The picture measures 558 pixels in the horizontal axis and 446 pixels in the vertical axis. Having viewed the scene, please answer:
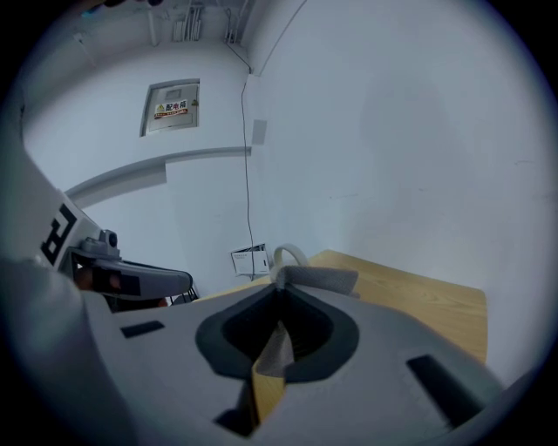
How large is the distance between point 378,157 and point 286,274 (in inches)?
16.73

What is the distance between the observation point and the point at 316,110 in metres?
0.46

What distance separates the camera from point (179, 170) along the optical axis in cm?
78.0

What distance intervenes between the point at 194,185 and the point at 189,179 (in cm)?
6.1

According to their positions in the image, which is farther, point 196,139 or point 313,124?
point 196,139

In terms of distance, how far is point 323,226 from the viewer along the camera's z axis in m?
0.60

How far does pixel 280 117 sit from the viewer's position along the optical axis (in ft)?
2.26

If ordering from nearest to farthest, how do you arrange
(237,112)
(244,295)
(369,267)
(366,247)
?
(244,295), (369,267), (366,247), (237,112)

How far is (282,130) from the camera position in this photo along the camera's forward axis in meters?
0.71

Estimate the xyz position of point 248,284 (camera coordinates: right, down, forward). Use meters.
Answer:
(-0.113, 0.234, 0.434)

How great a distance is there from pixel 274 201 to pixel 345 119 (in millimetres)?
729

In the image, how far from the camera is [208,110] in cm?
78.2

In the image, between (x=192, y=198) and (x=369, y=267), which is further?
(x=192, y=198)

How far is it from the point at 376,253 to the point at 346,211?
0.19 metres

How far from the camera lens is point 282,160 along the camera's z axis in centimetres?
77.8

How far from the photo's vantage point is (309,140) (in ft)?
1.78

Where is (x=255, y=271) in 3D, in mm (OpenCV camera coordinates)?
(-181, 402, 957)
